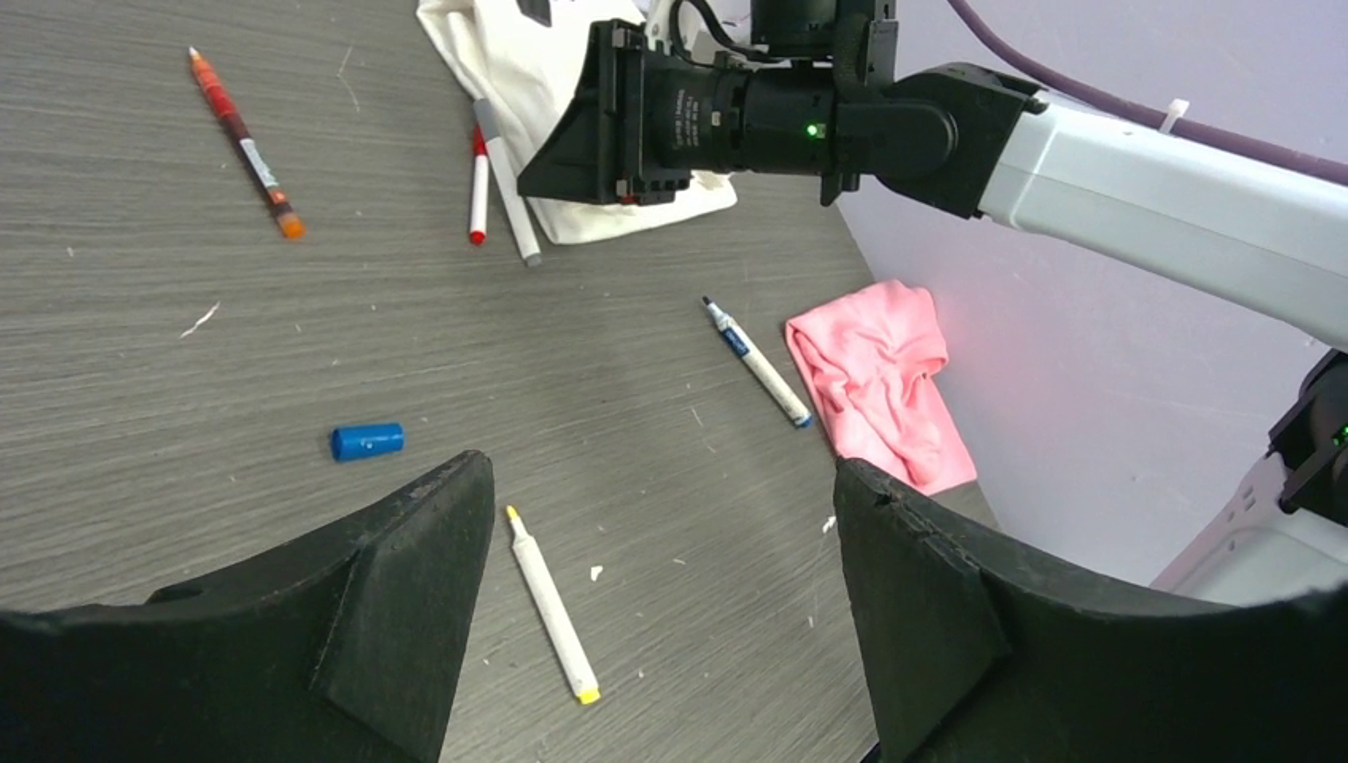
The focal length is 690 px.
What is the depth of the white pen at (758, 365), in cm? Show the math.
Real size ≈ 13.8 cm
Edge pixels: (703, 298), (808, 425)
Apparent size = √((808 − 703)² + (425 − 298)²) = 165 px
Depth = focal length × real size / apparent size = 690 × 13.8 / 165 = 57.7 cm
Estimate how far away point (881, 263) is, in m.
0.831
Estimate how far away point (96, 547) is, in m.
0.265
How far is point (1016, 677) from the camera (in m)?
0.071
